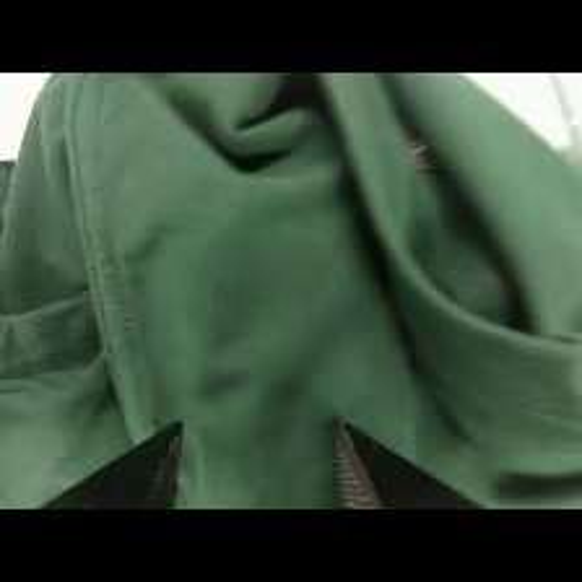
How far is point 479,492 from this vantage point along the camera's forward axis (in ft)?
0.614

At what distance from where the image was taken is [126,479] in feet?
0.481

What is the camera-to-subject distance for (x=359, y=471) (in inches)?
6.51

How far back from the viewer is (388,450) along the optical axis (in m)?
0.167

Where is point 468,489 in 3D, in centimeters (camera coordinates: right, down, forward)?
(6.8, 5.2, 18.7)

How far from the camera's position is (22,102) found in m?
0.234

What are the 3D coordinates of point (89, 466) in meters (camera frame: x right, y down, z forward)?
(-0.054, 0.048, 0.198)

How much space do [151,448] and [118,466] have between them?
0.014 m

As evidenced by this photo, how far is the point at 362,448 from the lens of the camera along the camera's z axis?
6.71 inches

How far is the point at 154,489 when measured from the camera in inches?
6.07

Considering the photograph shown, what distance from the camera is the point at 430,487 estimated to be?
5.64 inches

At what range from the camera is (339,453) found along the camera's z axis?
0.617ft

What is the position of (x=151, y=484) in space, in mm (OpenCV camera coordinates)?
(-26, 41, 152)
